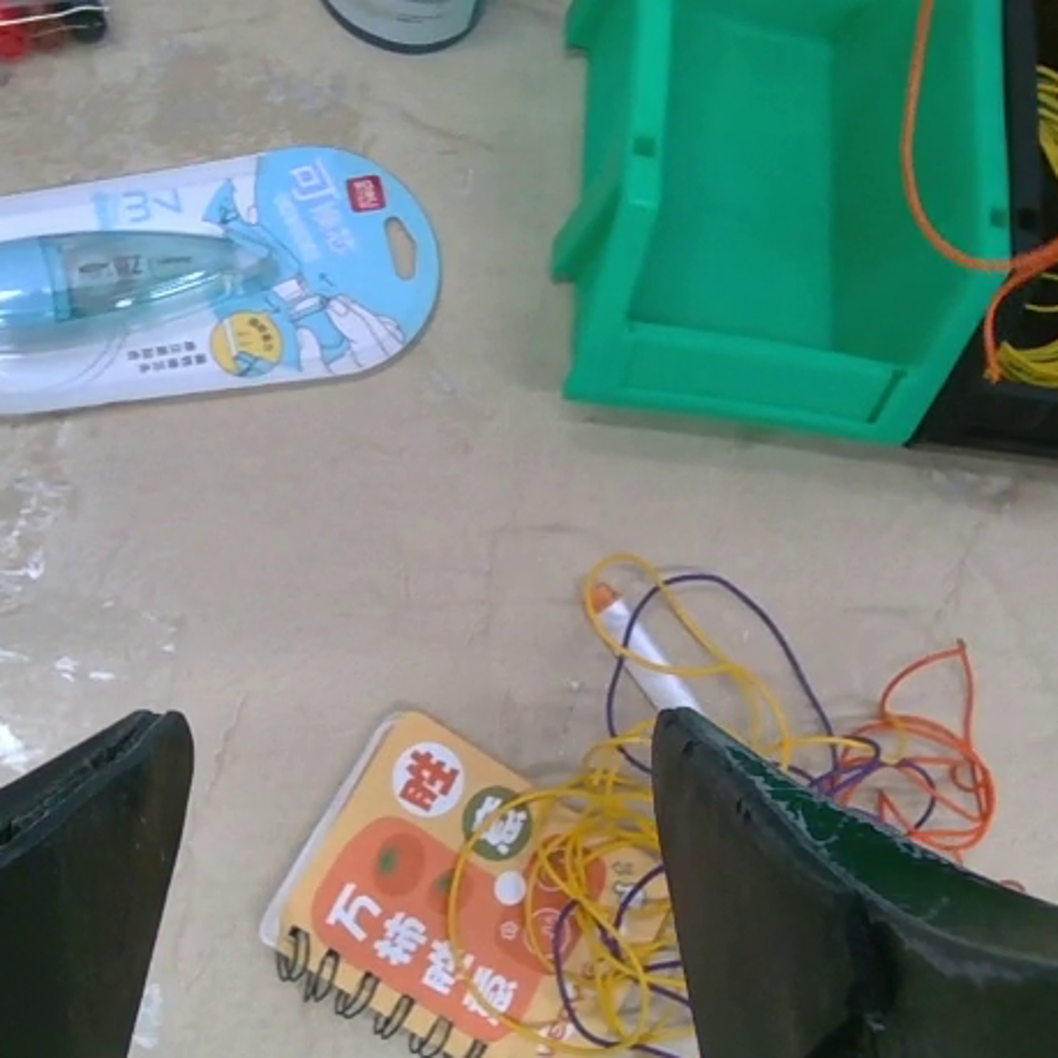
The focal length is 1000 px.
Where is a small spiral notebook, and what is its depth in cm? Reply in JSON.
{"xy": [356, 918], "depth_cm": 28.8}
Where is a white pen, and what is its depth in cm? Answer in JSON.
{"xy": [647, 680], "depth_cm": 33.0}
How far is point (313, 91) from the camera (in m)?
0.337
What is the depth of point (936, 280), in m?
0.307
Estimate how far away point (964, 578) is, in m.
0.363
